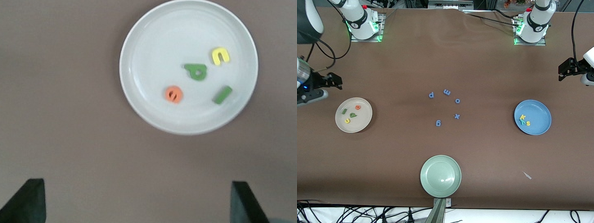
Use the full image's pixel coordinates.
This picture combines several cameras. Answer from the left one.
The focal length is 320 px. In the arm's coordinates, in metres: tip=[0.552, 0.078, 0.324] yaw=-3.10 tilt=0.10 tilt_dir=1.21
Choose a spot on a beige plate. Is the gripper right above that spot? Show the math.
Beige plate: pixel (151, 51)
Going straight down, the gripper lands at: (160, 68)
Error right in the picture ≈ -0.012 m
Error up in the picture ≈ 0.027 m
Picture right, in the arm's axes = (cos(yaw), sin(yaw)) = (cos(-3.10), sin(-3.10)) = (-0.999, -0.042)
Picture up, in the arm's axes = (-sin(yaw), cos(yaw)) = (0.042, -0.999)
Move = error right * picture right + error up * picture up = -0.012 * (-0.999, -0.042) + 0.027 * (0.042, -0.999) = (0.013, -0.026) m
Goal = tip + move = (0.552, 0.078) + (0.013, -0.026) = (0.565, 0.052) m
Length of the move = sqrt(0.013^2 + (-0.026)^2) = 0.029 m
Lined up (within 0.02 m)? 0.029 >= 0.02, so no
